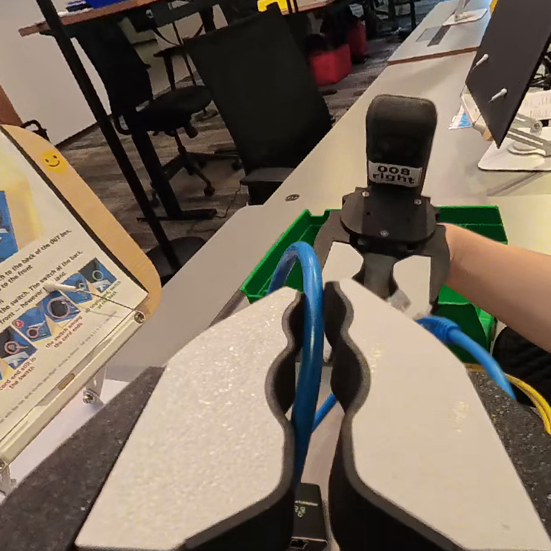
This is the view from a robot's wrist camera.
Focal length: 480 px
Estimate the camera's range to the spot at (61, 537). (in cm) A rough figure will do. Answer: 6 cm
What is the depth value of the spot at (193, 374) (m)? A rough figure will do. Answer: 0.09 m
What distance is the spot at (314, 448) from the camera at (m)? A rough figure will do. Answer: 0.49 m
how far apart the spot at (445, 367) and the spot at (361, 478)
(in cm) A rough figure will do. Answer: 3 cm
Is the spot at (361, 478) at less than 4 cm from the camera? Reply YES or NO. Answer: NO
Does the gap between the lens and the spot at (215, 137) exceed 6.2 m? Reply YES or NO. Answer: NO
